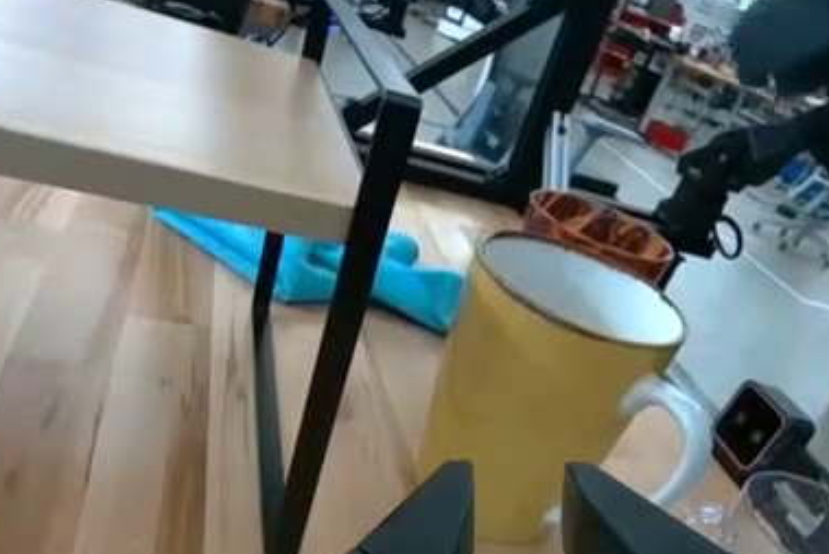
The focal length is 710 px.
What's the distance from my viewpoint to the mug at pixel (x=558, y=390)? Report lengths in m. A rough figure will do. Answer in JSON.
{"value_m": 0.28}
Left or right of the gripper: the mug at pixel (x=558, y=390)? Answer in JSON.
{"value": "right"}
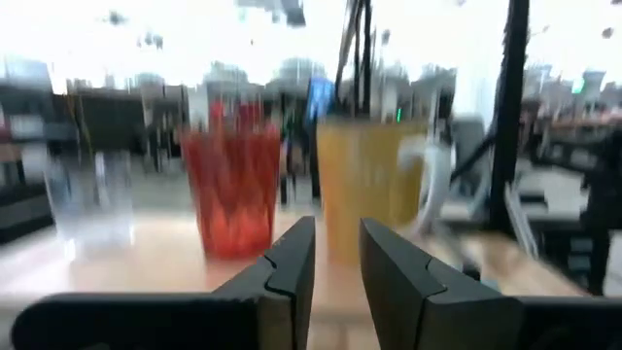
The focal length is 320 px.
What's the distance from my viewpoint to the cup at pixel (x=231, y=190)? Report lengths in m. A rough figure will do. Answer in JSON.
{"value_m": 0.26}
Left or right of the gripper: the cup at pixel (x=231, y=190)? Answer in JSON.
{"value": "left"}
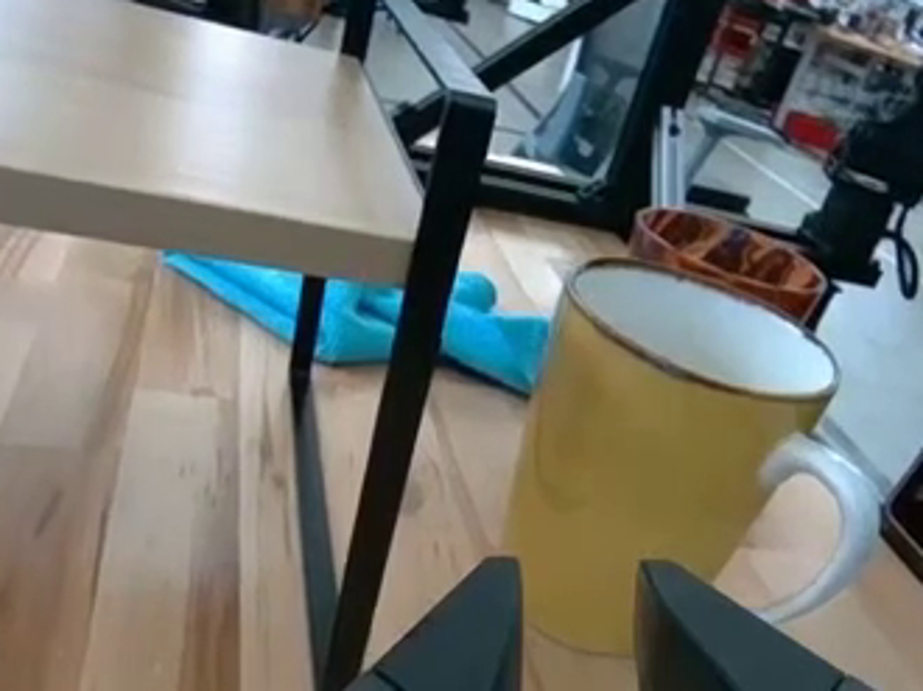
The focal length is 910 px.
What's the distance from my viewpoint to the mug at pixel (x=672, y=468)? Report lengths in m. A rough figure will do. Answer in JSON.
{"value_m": 0.28}
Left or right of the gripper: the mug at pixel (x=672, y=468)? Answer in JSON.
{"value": "right"}
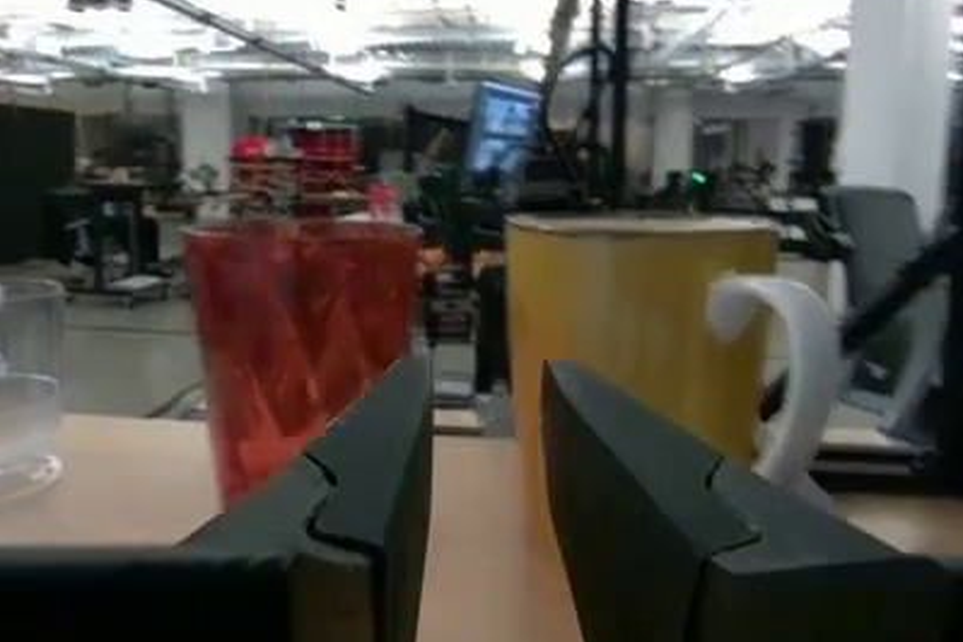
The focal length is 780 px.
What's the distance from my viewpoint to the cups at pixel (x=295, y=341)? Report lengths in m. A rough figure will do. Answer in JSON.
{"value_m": 0.27}
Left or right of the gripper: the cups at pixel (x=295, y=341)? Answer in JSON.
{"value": "left"}
